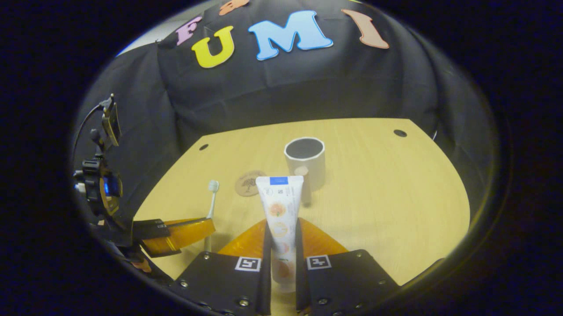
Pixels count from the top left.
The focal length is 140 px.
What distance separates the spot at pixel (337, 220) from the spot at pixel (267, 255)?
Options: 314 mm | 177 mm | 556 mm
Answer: 177 mm
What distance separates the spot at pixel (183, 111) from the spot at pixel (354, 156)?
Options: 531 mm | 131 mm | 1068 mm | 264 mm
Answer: 1068 mm
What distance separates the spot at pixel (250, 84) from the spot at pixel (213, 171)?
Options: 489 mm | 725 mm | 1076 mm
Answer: 489 mm
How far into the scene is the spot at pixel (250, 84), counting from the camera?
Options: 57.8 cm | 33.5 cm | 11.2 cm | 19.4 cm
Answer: 57.8 cm
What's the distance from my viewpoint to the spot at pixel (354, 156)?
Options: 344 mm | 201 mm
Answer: 344 mm
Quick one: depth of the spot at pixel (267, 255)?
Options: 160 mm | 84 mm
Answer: 84 mm
